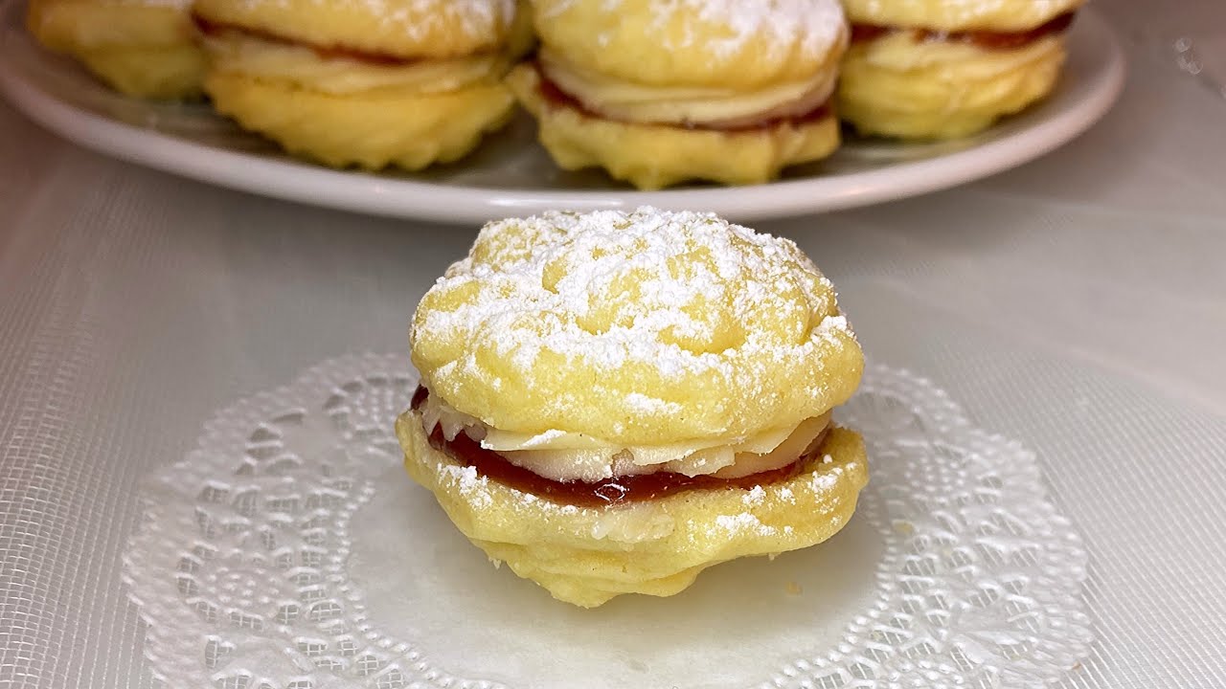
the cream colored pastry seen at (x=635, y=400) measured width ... 5.3cm
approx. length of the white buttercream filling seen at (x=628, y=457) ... 4.6cm
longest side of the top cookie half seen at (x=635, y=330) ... 5.5cm
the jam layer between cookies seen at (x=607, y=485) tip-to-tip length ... 4.8cm
